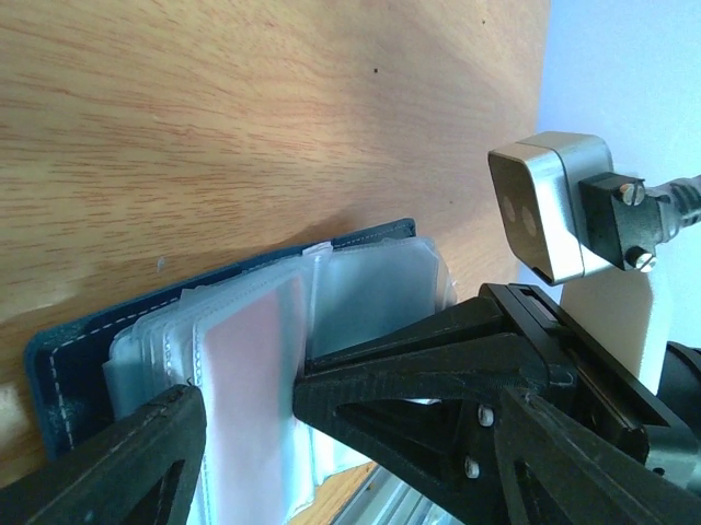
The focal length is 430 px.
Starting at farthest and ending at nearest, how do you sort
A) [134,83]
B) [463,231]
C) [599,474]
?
[463,231] > [134,83] > [599,474]

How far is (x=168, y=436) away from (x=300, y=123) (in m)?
0.104

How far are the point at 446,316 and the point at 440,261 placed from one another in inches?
1.12

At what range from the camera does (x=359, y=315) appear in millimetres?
169

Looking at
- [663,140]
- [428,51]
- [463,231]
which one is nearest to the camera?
[428,51]

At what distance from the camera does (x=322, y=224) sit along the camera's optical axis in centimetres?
16.6

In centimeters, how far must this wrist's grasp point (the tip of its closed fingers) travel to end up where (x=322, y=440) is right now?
8.0

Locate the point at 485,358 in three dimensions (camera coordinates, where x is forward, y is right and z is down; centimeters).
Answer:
(13.1, 4.3, 3.0)

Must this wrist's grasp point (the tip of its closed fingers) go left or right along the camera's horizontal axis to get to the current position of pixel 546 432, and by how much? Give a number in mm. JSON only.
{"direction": "right", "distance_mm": 35}

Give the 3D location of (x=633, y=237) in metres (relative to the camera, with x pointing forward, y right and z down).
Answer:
(0.108, 0.073, -0.005)

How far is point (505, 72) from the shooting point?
0.405 metres

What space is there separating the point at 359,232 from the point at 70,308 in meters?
0.120

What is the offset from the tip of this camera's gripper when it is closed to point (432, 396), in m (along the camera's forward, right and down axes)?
(0.035, 0.025, 0.008)

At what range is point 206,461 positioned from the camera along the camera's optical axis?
0.346ft

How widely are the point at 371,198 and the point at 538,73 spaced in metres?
0.508

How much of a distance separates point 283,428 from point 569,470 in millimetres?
93

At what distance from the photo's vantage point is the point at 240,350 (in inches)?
4.51

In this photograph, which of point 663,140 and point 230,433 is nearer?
point 230,433

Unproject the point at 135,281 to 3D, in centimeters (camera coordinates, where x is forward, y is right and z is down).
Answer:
(10.0, -5.0, 0.5)

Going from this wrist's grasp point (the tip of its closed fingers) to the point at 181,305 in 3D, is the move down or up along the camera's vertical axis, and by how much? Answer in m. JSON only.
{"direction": "up", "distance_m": 0.022}

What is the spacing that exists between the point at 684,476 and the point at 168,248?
0.136 meters

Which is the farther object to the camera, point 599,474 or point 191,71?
point 191,71

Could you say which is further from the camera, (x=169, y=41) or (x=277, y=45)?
(x=277, y=45)

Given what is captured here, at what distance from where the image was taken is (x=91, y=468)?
0.062 meters

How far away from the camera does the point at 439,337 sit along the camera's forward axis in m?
0.154

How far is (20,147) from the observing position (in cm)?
7.7

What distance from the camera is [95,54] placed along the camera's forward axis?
85 mm
